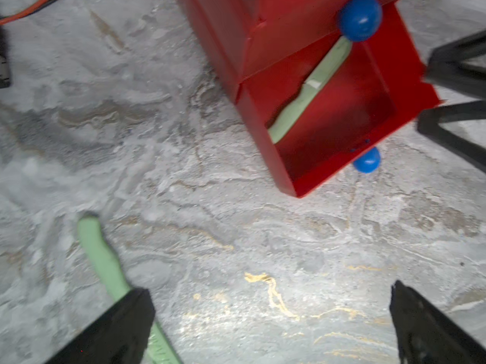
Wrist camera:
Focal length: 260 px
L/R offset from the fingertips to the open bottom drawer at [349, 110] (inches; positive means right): 4
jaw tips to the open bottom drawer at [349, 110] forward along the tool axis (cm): 24
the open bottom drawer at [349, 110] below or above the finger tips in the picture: above
